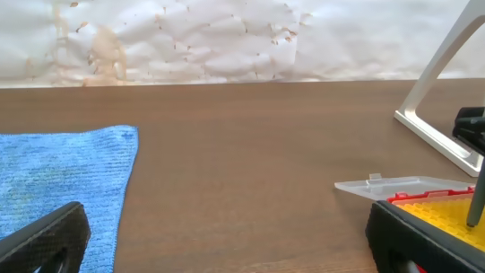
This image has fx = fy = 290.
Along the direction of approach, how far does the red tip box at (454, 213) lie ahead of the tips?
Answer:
About 13.6 cm
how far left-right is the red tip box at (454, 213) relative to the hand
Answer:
Right: 20.5 cm
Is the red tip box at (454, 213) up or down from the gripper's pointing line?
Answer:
Down
